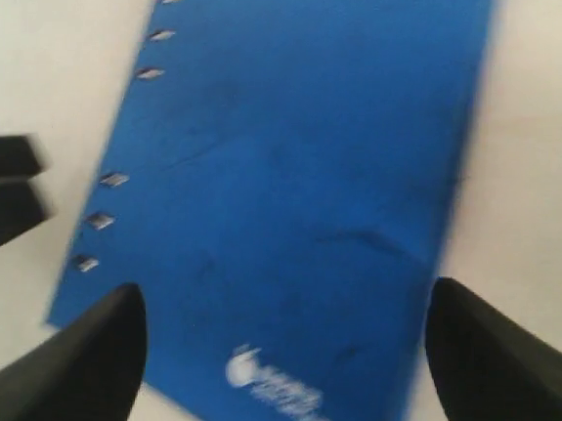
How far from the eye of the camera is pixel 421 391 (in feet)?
0.428

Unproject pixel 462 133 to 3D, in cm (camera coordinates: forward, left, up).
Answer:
(13.9, -5.3, 2.2)

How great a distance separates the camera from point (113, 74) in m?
0.269

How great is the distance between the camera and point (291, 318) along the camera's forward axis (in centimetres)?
15.3

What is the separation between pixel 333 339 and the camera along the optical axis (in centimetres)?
14.4

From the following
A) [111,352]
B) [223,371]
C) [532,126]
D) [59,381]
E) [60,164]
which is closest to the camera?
[59,381]

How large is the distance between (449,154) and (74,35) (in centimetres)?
26.7

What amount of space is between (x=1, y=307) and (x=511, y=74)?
0.275 metres

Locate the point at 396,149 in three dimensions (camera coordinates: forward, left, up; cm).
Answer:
(14.8, -3.6, 1.9)

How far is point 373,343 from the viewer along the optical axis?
0.138 meters

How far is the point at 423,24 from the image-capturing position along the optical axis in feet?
0.505

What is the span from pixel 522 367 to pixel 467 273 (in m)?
0.054

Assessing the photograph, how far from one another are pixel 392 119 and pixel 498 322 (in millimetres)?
76

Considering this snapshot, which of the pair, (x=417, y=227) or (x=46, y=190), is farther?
(x=46, y=190)

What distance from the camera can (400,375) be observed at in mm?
132

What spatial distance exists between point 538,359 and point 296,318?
81 millimetres

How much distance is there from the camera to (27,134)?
0.310m

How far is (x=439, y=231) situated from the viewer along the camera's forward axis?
5.34 inches

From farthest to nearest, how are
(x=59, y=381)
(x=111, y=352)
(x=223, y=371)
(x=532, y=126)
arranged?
(x=223, y=371) → (x=532, y=126) → (x=111, y=352) → (x=59, y=381)

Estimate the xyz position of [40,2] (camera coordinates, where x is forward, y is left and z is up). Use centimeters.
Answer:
(35.6, 17.9, 15.5)

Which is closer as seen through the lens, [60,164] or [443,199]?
[443,199]

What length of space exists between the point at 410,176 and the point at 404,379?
5.7cm
